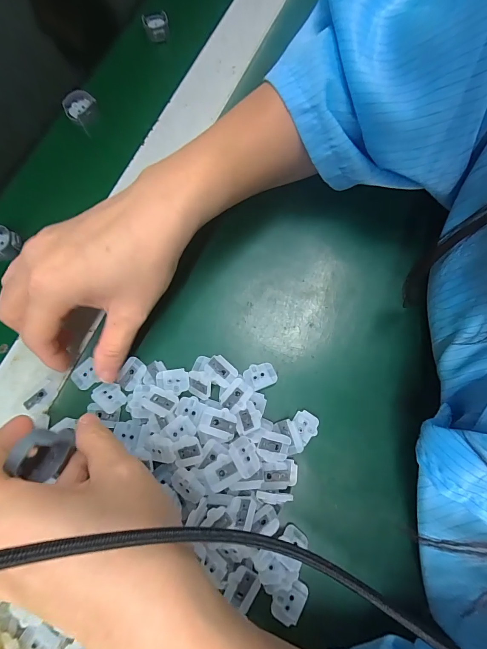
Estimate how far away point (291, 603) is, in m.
0.18
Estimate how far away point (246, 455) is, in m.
0.19
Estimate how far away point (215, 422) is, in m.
0.20
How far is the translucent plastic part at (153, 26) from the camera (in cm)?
33.1
